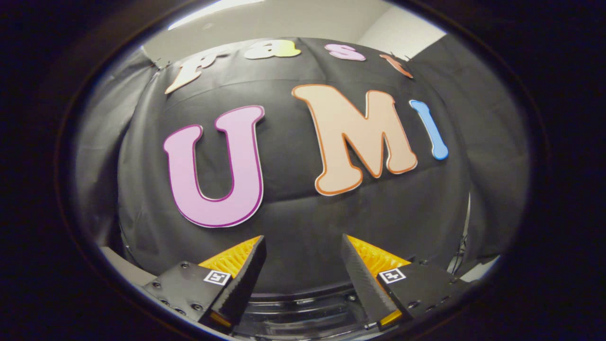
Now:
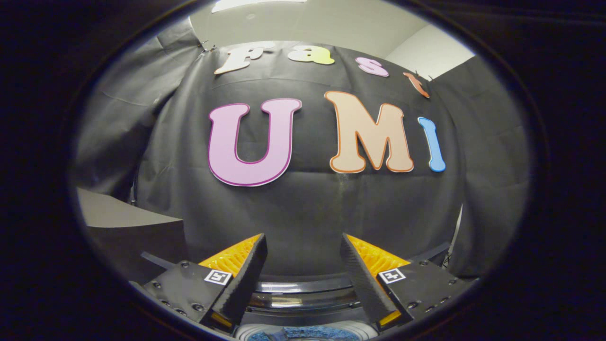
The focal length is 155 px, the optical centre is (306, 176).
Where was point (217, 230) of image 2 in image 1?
hidden
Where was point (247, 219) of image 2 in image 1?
hidden
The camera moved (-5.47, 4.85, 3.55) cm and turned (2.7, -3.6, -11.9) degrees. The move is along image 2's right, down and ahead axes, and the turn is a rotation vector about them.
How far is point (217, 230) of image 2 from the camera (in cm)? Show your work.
Same point in image 1: hidden, so can't triangulate
Estimated depth ≈ 35.5 cm
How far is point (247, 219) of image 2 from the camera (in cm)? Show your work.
Same point in image 1: hidden, so can't triangulate
Estimated depth ≈ 37.0 cm
